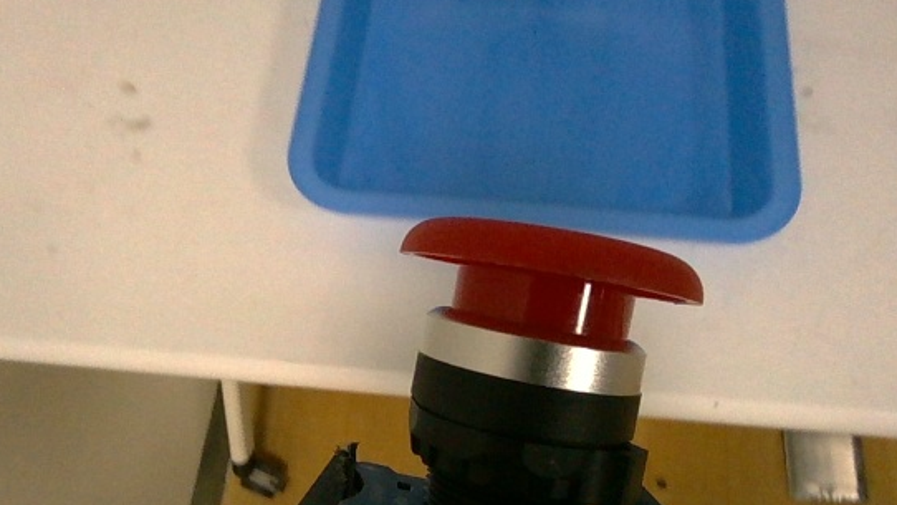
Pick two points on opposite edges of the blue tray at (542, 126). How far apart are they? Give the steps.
Physical size ≈ 26.9 cm
Edges: (305, 76), (790, 76)
Size in the image = 790 - 305 = 485 px
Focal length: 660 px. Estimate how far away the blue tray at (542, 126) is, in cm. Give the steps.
Depth = focal length * physical size / size in the image = 660 * 26.9 / 485 = 36.6 cm
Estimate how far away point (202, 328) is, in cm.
37.1
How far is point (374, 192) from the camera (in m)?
0.369
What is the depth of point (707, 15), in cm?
40.8
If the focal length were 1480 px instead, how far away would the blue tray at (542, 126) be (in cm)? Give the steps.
Depth = focal length * physical size / size in the image = 1480 * 26.9 / 485 = 82.1 cm
